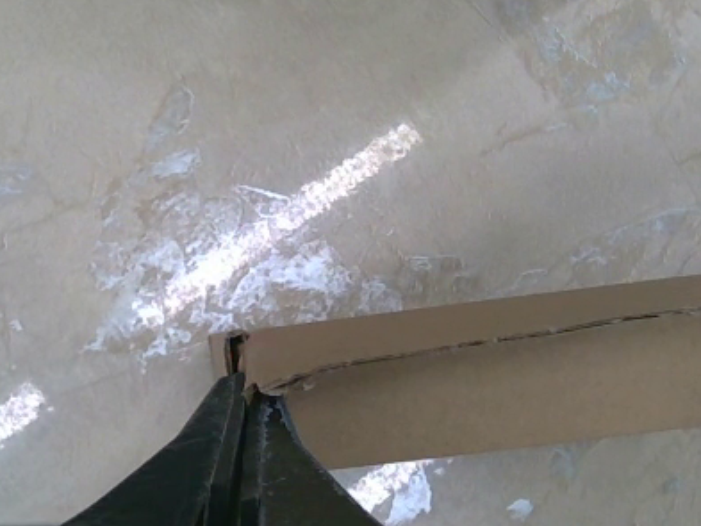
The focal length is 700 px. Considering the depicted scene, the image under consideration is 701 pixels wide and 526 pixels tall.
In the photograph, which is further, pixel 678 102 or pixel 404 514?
pixel 678 102

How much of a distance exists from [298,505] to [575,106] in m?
0.288

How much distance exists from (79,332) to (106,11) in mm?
136

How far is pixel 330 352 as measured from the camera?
0.503ft

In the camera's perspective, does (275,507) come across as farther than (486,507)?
No

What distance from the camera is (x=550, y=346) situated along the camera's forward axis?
0.161 m

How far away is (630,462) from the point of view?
30.8 cm

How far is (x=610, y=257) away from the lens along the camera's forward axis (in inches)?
12.63

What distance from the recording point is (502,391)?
0.160 m

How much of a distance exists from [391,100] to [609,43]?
0.363 ft

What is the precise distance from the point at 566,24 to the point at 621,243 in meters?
0.105

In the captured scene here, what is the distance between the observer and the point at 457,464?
29.1cm

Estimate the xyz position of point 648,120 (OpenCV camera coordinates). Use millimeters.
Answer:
(137, -66, 336)

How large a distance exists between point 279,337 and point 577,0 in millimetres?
255

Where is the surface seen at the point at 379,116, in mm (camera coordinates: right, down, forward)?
(12, -64, 307)

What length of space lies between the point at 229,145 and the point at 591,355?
0.181m

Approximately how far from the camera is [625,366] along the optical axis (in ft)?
0.544

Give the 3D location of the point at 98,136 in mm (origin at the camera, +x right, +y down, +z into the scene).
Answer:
(-104, -52, 280)

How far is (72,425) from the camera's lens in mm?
261

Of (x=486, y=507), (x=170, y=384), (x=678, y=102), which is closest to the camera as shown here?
(x=170, y=384)

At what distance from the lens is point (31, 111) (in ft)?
0.904

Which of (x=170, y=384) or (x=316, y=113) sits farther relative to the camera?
(x=316, y=113)

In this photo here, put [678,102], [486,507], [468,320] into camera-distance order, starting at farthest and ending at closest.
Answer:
[678,102], [486,507], [468,320]
